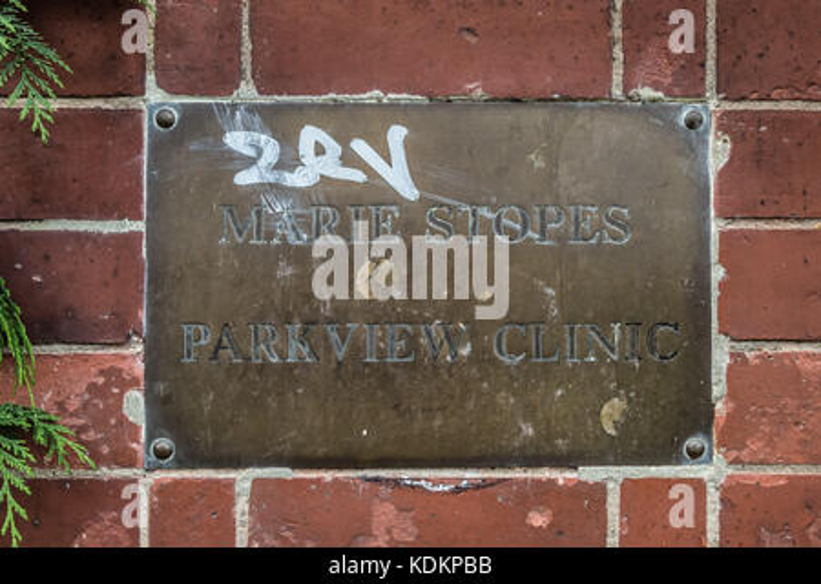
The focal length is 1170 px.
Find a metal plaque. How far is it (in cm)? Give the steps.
Position in the image: (426, 283)
Opposite edges: (152, 289), (705, 283)
Size in pixels = sqrt((705 - 152)**2 + (289 - 283)**2) = 553 px
Physical size ~ 33.5 cm
Depth = focal length * physical size / size in pixels = 1170 * 33.5 / 553 = 70.9 cm
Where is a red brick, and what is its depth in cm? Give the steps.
Position in the image: (427, 511)
Opposite edges: (249, 515), (602, 515)
Size in pixels = 602 - 249 = 353 px
Physical size ~ 21.4 cm
Depth = focal length * physical size / size in pixels = 1170 * 21.4 / 353 = 70.9 cm
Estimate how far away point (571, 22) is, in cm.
71.0
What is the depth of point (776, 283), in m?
0.707
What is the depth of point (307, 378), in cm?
70.9
